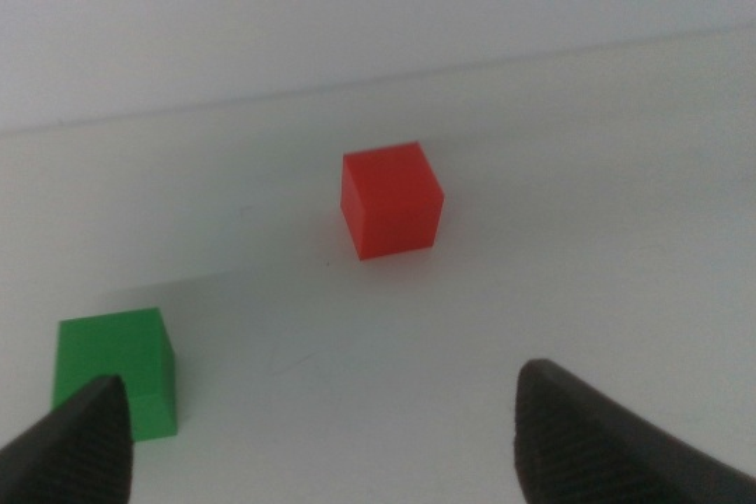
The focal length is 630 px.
<question>Give the lateral move that would center the gripper on the red cube @ column 392, row 200. Answer in cm. Count right as positive.</question>
<answer>+4.8</answer>
<question>Along the approach vector, what's the offset from the TCP to the red cube @ column 392, row 200 (cm)?</question>
<answer>27.3</answer>
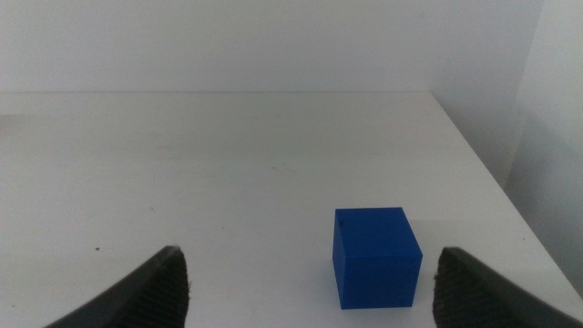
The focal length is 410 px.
<question>Give the lateral move that would center the gripper on the blue cube @ column 376, row 261. Answer in cm. Count right as positive.</question>
<answer>+4.8</answer>
<question>Along the approach vector, what's the offset from the TCP to the blue cube @ column 376, row 261 (cm)?</question>
<answer>12.2</answer>
